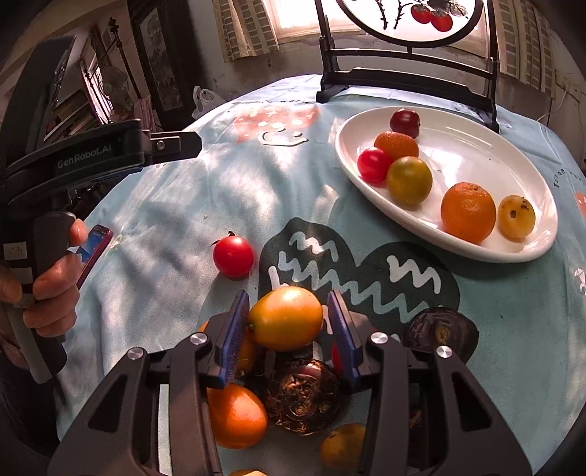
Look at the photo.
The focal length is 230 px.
Give the phone's coordinates in the camera frame, in inches, with axes x right, y down, z forward. (-10.9, -0.2, 9.6)
